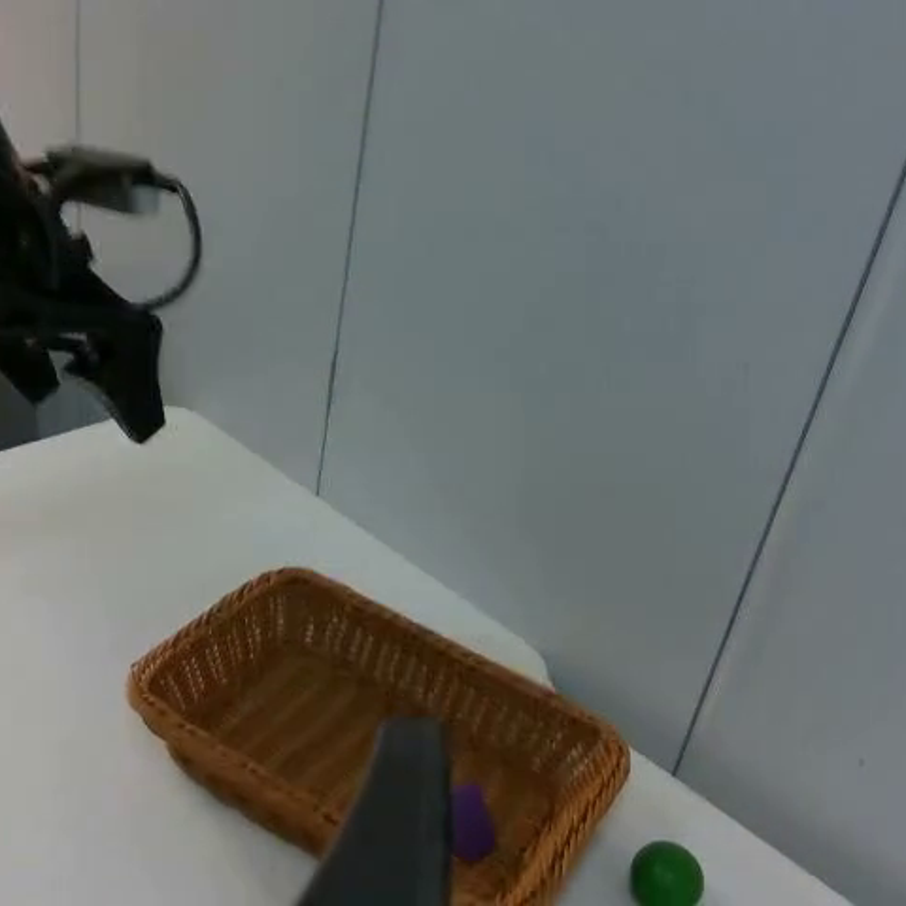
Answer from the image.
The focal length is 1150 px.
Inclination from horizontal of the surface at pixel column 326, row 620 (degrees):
75
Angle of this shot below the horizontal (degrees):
29
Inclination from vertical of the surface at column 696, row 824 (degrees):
90
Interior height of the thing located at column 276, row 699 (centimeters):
5.9
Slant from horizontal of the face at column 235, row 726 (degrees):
1
